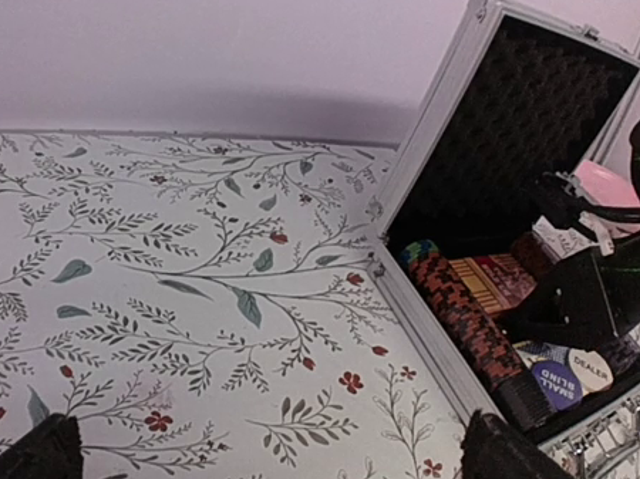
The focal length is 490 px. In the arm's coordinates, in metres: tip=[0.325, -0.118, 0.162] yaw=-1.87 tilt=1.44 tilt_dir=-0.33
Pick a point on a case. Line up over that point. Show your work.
Case: pixel (504, 122)
Going straight down, the gripper lands: below the picture
Offset right in the picture ≈ 0.184 m
Offset up in the picture ≈ 0.272 m
Picture right, in the arm's axes = (cos(yaw), sin(yaw)) = (cos(-1.87), sin(-1.87)) = (-0.295, -0.956)
Picture up, in the arm's axes = (-sin(yaw), cos(yaw)) = (0.956, -0.295)
Move = offset right × picture right + offset up × picture up = 0.184 × (-0.295, -0.956) + 0.272 × (0.956, -0.295) = (0.206, -0.256) m
New position = tip + move = (0.325, -0.118) + (0.206, -0.256) = (0.531, -0.374) m
Distance to move = √(0.206² + (-0.256)²) = 0.329 m
Lined up already (within 0.02 m)? 0.329 ≥ 0.02, so no
